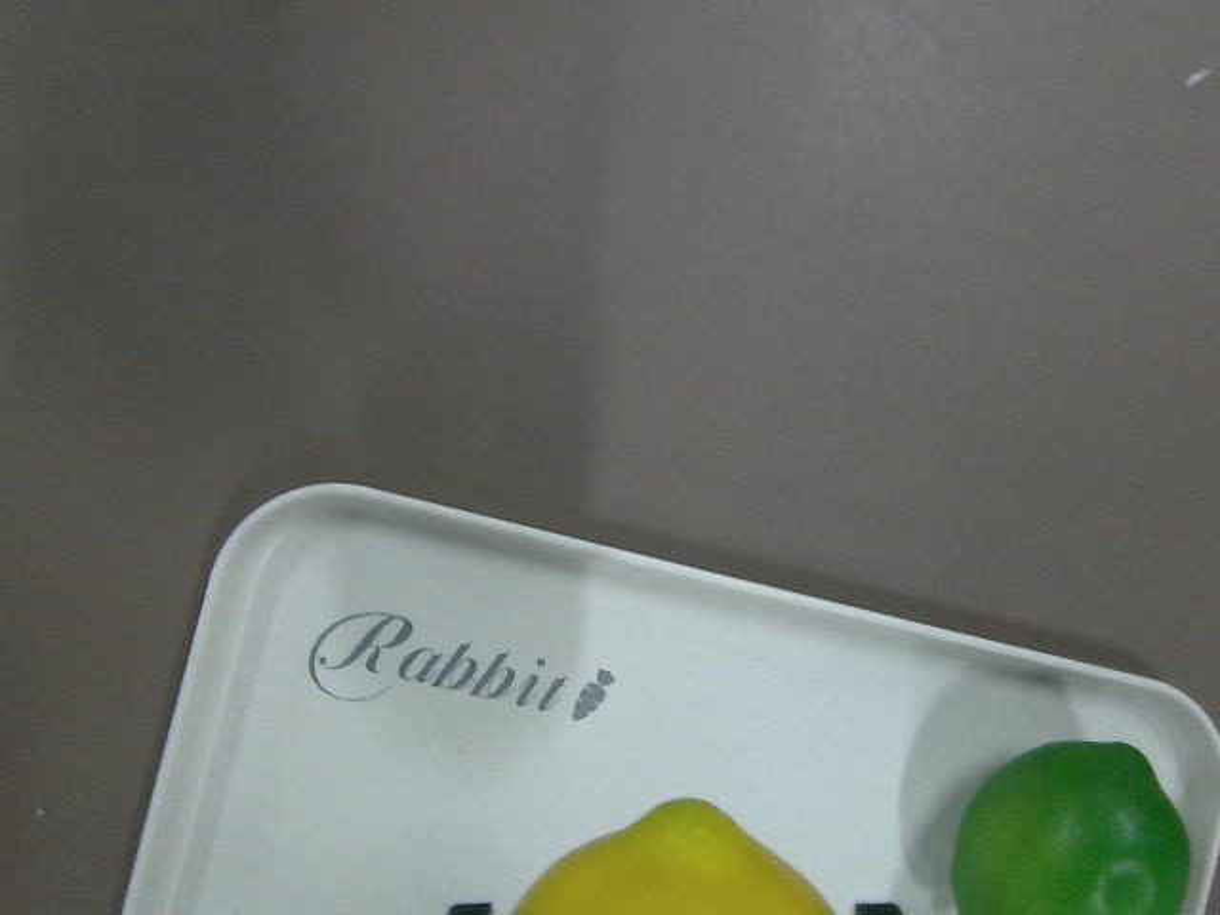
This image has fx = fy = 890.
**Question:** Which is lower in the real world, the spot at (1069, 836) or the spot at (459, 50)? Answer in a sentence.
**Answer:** The one that's lower is the spot at (459, 50).

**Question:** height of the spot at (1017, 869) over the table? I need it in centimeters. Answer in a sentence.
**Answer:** The spot at (1017, 869) is 4.1 cm above the table.

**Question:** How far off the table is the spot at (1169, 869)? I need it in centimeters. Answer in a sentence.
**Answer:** The spot at (1169, 869) is 5.6 cm above the table.

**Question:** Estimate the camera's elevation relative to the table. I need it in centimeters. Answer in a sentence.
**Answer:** The camera is 26.5 cm above the table.

